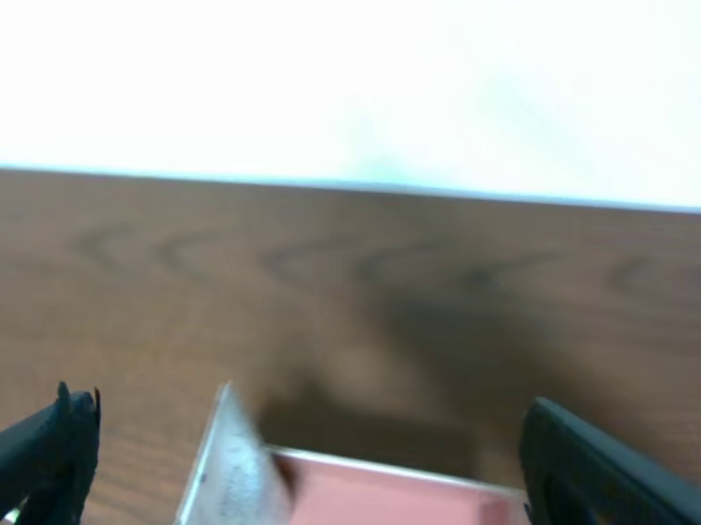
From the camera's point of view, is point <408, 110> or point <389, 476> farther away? point <408, 110>
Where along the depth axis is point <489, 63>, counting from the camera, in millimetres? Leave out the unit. 380
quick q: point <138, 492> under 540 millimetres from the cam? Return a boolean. True
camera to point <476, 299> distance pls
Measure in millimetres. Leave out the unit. 458
